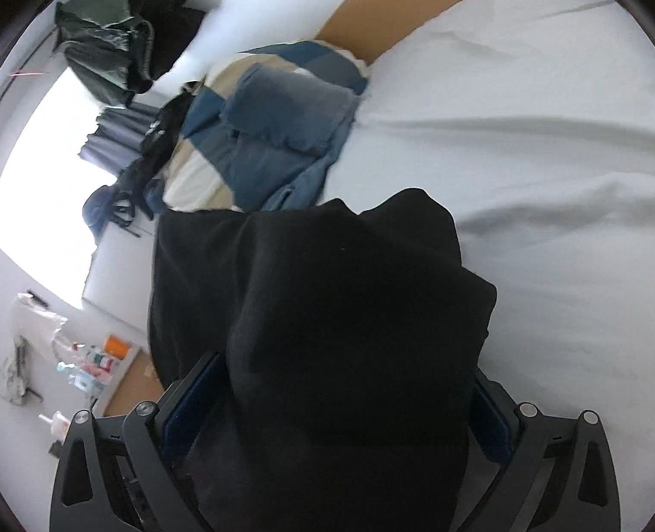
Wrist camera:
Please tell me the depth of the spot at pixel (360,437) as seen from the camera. 6.9 cm
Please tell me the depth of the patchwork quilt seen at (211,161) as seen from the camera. 54.5 cm
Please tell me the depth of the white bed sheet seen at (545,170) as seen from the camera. 11.2 cm
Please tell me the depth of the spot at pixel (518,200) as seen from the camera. 12.5 cm
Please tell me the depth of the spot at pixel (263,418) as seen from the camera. 7.7 cm
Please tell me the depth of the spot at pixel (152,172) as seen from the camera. 65.9 cm
